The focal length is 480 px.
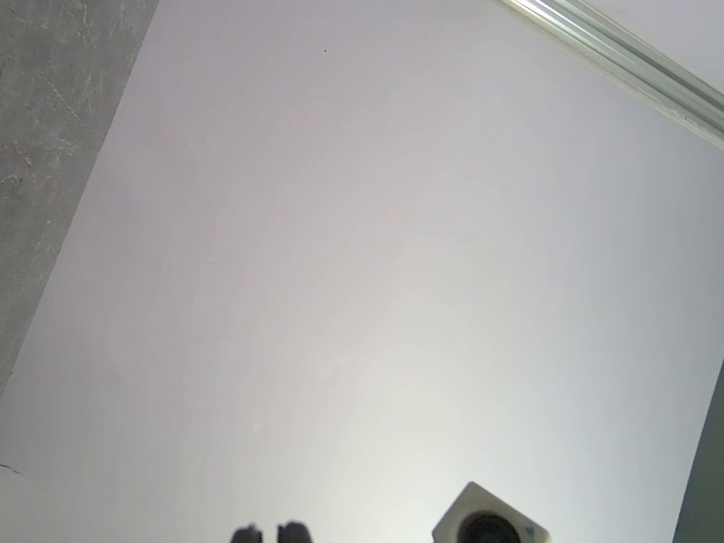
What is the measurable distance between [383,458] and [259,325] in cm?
22.5

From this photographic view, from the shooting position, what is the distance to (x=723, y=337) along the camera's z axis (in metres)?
0.883

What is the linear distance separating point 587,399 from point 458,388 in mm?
211

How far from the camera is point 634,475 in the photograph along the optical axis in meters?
0.791

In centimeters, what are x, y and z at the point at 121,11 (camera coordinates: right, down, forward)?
(-17.3, -17.5, 31.9)

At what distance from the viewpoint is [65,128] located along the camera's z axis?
278 mm

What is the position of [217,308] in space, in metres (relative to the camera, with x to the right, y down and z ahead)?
(-0.165, 0.040, 0.519)

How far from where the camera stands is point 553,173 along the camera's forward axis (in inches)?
29.07

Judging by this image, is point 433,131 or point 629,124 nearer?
point 433,131

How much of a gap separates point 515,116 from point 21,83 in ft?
2.097

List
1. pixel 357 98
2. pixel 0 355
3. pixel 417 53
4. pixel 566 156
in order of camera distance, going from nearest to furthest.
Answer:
pixel 0 355 → pixel 357 98 → pixel 417 53 → pixel 566 156

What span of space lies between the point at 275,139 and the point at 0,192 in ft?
1.214

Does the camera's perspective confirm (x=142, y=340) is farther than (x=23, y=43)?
Yes

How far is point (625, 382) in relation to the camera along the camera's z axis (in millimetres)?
788

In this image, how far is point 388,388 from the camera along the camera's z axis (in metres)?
0.619

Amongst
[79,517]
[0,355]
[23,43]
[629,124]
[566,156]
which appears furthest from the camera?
[629,124]

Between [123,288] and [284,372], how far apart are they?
0.674ft

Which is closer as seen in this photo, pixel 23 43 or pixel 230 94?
pixel 23 43

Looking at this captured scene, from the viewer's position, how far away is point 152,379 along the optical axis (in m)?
0.484

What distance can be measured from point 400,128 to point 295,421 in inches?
14.31

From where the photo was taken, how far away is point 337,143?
59.3cm

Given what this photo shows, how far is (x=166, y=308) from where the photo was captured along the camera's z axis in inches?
19.35

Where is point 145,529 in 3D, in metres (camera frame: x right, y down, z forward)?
(-0.237, 0.265, 0.481)
